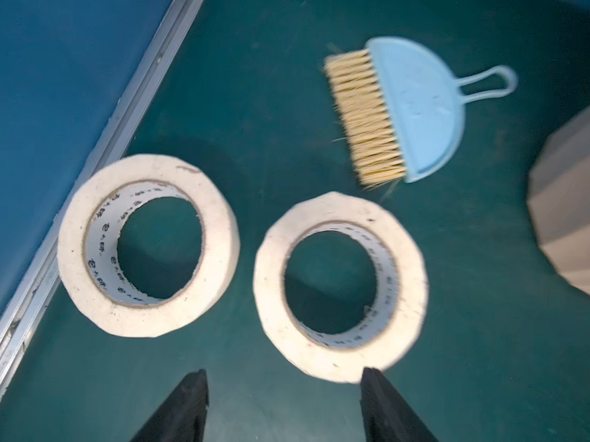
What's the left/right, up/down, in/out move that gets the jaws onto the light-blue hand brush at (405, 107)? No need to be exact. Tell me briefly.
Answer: Should be 10 centimetres right, 6 centimetres up and 18 centimetres forward.
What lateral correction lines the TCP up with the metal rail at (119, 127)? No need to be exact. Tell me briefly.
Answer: Looks like 15 centimetres left.
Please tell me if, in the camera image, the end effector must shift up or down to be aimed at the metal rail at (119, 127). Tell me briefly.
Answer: Up, in the camera frame.
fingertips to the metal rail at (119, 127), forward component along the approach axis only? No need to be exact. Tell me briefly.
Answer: Roughly 19 centimetres ahead of the tips.
